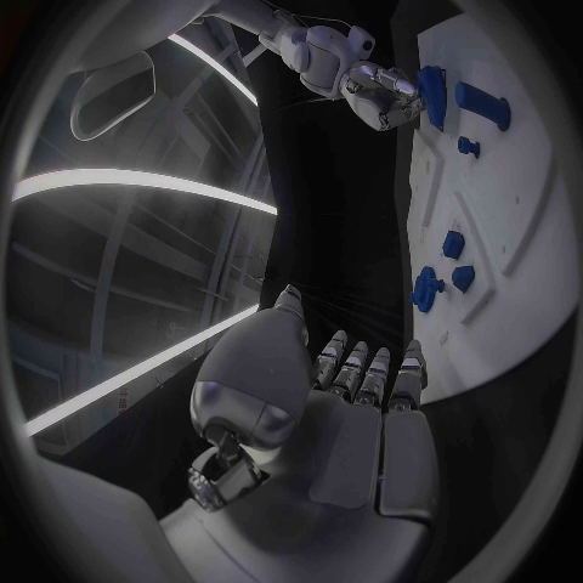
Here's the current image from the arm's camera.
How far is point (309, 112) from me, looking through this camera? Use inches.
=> 38.2 inches
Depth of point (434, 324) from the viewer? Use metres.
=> 0.170 metres
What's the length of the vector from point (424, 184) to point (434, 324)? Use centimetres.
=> 17.7 centimetres
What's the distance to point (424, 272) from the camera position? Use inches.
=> 7.7 inches
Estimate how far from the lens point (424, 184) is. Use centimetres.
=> 19.2 centimetres
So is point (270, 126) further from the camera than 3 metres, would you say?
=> no
